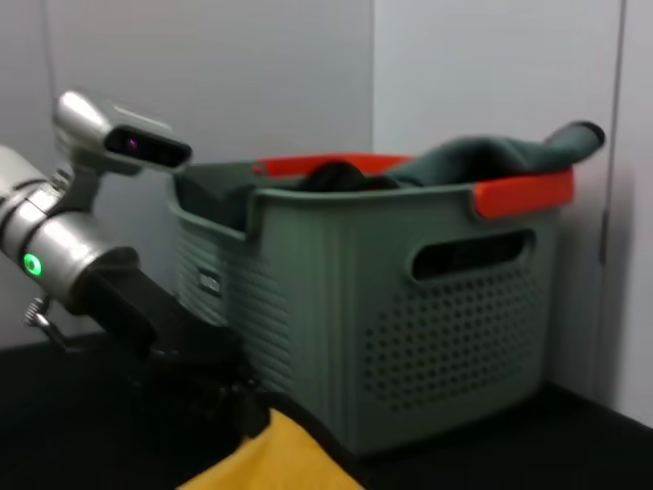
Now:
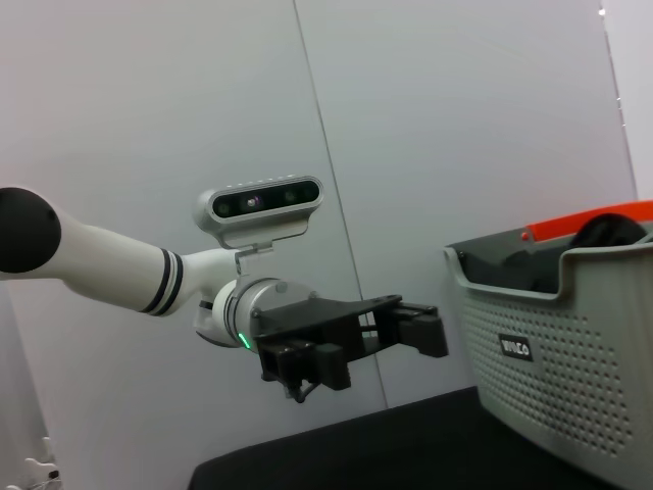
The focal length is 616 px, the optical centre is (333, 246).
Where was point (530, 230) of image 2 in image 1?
[264, 164]
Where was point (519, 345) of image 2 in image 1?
[213, 281]
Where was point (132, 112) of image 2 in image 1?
out of view
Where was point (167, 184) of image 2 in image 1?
out of view
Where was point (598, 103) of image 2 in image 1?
[351, 50]
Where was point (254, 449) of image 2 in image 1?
out of view
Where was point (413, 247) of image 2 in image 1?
hidden
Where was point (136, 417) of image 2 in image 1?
out of view
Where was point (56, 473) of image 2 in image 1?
out of view
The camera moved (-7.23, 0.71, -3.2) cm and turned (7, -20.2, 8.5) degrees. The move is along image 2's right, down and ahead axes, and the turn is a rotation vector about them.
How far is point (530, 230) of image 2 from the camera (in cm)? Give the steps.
Same point in image 1: (264, 164)
Lens distortion: small
With the camera's turn undone = (264, 164) rotated by (-7, 20.2, -8.5) degrees = (478, 234)
Disparity in x = 478 - 530 = -52 px
Pixels from centre = 478 - 333 = 145 px
Depth = (focal length × move right - pixels from centre × move ahead) / disparity = (616 × (-7.23) - 145 × (-3.2)) / (-52) = (-4453.68 - (-464)) / (-52) = -3989.68 / (-52) = 76.7 cm
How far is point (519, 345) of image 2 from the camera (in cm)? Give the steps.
Same point in image 1: (213, 281)
Lens distortion: small
With the camera's turn undone = (213, 281) rotated by (-7, 20.2, -8.5) degrees = (444, 359)
Disparity in x = 444 - 519 = -75 px
Pixels from centre = 444 - 333 = 111 px
Depth = (focal length × move right - pixels from centre × move ahead) / disparity = (616 × (-7.23) - 111 × (-3.2)) / (-75) = (-4453.68 - (-355.2)) / (-75) = -4098.48 / (-75) = 54.6 cm
